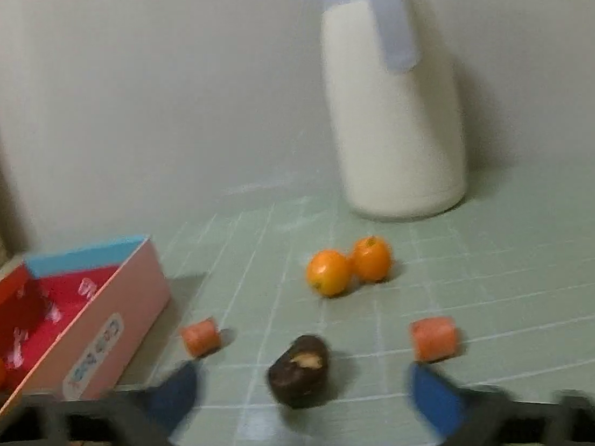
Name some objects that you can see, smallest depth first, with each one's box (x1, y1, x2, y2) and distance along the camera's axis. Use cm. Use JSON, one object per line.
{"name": "dark brown mushroom", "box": [267, 335, 330, 408], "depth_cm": 18.9}
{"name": "orange carrot piece", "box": [409, 316, 458, 362], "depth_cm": 19.6}
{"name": "orange carrot piece", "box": [180, 317, 222, 358], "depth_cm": 24.7}
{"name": "small orange fruit", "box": [306, 250, 352, 297], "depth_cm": 27.0}
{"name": "small orange fruit", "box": [349, 236, 393, 282], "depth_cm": 27.5}

